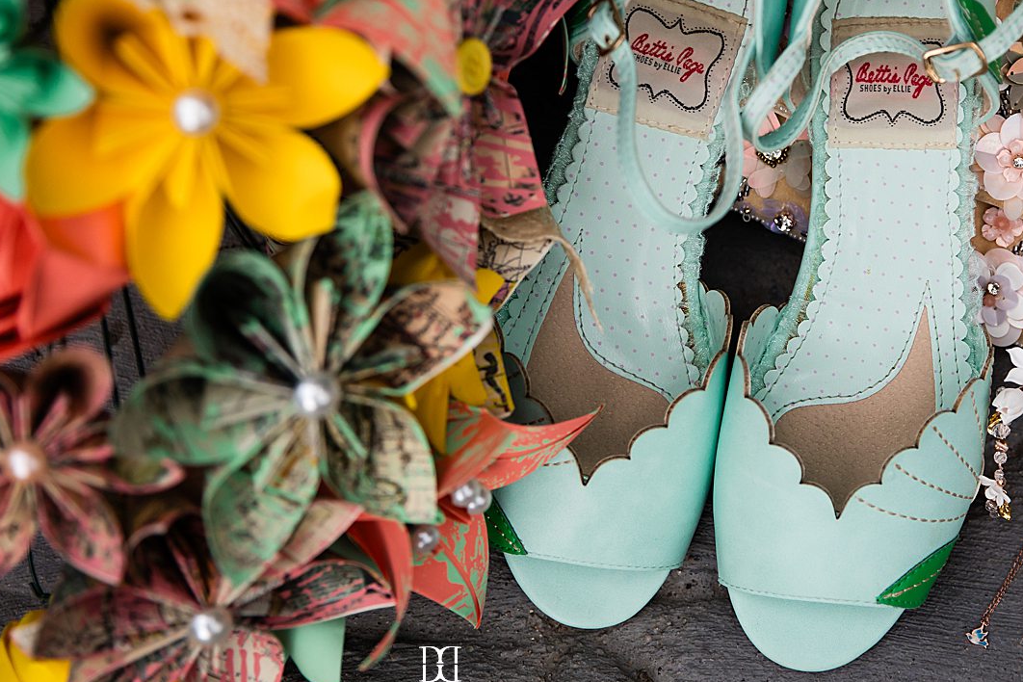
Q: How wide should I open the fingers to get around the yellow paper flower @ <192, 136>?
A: 3 in
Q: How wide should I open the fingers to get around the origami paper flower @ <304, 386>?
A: 3 in
